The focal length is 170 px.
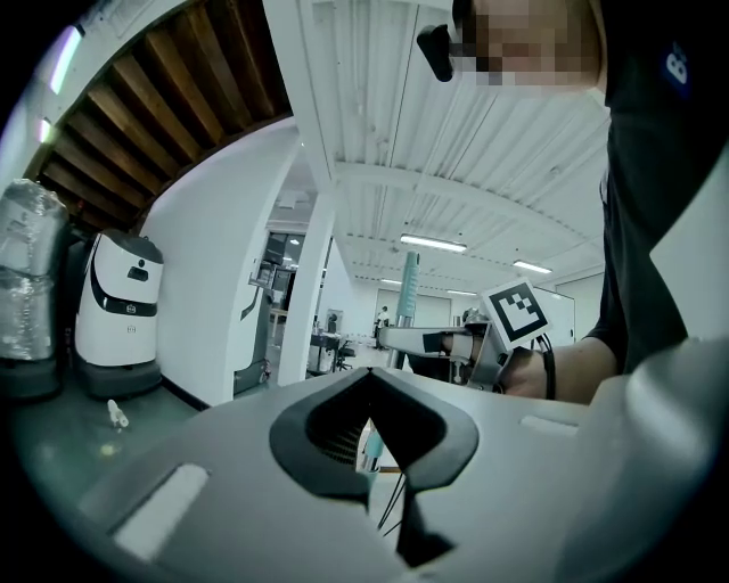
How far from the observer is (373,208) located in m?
2.625

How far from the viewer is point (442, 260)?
3.909m

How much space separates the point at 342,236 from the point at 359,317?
328.7cm

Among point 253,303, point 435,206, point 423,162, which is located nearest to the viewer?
point 253,303

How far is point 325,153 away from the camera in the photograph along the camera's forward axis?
140.8cm

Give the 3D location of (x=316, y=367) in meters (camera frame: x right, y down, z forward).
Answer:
(-0.730, 1.196, 2.245)

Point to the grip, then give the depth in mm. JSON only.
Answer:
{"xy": [409, 285], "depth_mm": 241}

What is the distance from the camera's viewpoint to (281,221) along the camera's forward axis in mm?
7435

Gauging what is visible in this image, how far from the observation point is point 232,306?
88.6 centimetres

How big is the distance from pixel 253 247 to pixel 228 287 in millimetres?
307

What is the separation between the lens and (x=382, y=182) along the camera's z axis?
1.792 m

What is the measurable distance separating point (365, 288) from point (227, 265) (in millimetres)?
5190

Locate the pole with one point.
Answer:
(370, 443)

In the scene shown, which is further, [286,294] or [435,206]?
[286,294]

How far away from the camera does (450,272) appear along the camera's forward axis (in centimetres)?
473.1

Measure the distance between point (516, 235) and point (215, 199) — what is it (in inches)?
162.20

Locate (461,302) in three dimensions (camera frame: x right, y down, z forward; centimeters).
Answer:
(320.1, 64.0, 536.4)

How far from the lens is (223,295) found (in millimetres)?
894

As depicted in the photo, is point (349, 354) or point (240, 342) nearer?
point (240, 342)
